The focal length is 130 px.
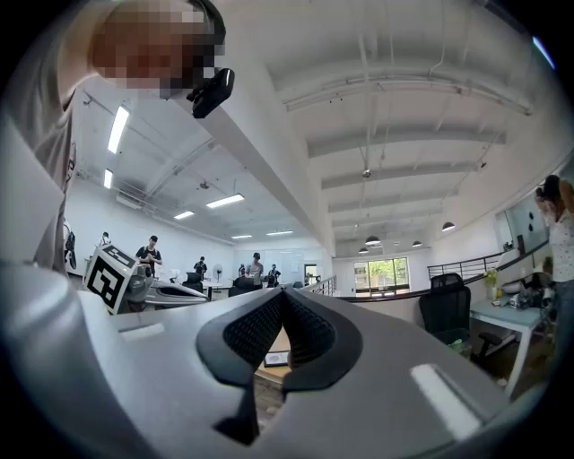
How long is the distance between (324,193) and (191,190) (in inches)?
179.90

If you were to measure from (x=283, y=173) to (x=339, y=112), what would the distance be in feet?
5.66

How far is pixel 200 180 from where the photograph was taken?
361.1 cm

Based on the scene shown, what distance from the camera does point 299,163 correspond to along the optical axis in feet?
6.96

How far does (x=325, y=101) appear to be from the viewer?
1.52 meters

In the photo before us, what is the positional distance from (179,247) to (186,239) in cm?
49.8

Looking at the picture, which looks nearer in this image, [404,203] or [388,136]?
[388,136]

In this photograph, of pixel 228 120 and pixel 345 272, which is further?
pixel 345 272

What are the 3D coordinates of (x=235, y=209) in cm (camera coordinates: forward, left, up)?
(550.8, 210.5, 65.2)

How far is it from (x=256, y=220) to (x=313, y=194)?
421.2 centimetres

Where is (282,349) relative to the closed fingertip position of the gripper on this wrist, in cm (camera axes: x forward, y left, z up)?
(62.7, 1.5, -79.9)

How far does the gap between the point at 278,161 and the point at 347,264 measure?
20.417 ft

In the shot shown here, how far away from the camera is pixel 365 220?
18.169 feet

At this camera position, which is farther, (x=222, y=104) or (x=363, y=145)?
(x=363, y=145)

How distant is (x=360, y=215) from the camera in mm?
5114

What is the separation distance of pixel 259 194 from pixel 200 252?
163.45 inches

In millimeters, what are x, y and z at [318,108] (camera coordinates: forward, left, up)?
(1836, -566, 1974)

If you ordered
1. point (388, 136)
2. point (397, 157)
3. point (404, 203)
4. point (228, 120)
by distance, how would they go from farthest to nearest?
1. point (404, 203)
2. point (397, 157)
3. point (388, 136)
4. point (228, 120)

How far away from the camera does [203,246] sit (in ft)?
19.49

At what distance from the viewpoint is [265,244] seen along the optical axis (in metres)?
6.59

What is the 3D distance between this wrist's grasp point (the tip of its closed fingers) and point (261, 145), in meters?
1.22

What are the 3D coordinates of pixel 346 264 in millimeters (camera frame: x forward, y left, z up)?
(6119, -2980, -1912)

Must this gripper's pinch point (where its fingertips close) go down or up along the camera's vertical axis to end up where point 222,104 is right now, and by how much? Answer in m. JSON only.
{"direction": "up", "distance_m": 0.826}

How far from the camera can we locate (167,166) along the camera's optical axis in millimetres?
2629

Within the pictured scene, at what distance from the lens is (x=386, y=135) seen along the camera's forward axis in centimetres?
189.8

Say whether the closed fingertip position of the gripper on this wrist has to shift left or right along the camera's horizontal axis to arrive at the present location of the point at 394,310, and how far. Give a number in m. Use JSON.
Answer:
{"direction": "right", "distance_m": 0.994}

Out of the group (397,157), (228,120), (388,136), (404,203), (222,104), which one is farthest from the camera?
(404,203)
